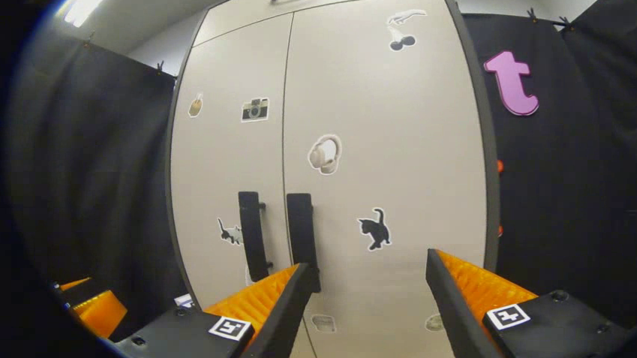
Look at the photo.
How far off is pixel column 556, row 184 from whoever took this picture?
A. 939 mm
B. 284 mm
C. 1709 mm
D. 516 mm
D
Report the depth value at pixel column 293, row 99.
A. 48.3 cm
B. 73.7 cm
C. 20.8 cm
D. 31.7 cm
D
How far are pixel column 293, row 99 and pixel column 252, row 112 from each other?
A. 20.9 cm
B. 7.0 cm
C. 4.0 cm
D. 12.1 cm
B
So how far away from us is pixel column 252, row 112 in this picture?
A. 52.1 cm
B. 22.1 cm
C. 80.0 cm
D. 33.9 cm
D
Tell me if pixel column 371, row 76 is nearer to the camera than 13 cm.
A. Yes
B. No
B
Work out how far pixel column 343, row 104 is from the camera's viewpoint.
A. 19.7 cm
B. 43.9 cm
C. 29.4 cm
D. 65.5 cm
C
